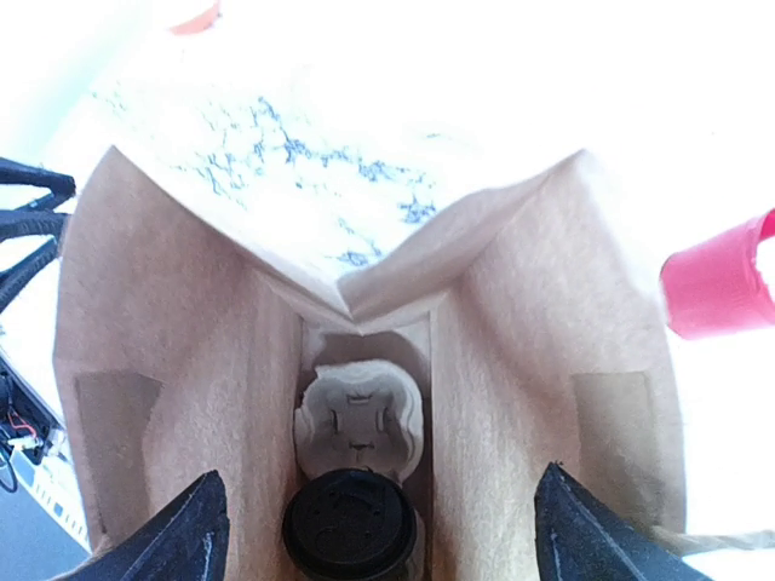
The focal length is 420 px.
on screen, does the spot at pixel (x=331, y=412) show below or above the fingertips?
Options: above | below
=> above
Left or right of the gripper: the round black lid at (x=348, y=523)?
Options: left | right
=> left
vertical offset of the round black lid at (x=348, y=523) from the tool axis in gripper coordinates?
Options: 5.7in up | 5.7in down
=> 5.7in down
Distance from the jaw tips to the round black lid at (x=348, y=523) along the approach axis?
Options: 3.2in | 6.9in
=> 3.2in
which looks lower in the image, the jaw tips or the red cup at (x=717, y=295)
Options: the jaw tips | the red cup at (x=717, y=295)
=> the jaw tips
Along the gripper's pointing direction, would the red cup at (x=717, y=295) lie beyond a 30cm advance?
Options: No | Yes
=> No
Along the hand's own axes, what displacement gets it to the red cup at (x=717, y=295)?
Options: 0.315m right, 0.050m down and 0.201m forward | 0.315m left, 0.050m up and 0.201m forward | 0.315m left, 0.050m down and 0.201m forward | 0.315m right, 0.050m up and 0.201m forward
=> 0.315m right, 0.050m down and 0.201m forward
